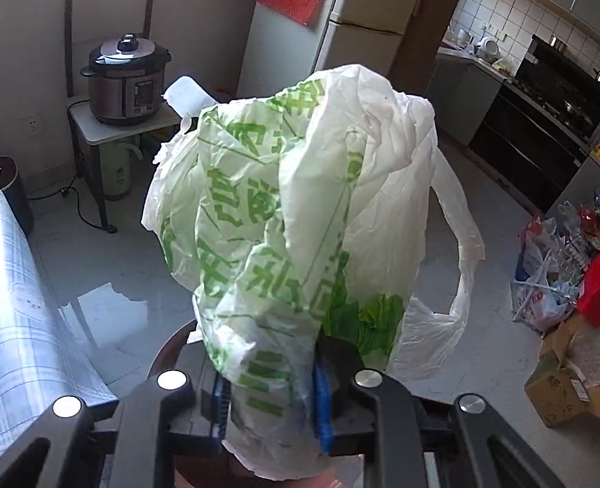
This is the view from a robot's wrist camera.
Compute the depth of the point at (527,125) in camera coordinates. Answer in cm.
223.8
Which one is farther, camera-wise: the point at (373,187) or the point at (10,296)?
point at (10,296)
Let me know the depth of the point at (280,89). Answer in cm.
135.0
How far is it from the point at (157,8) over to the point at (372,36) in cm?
88.6
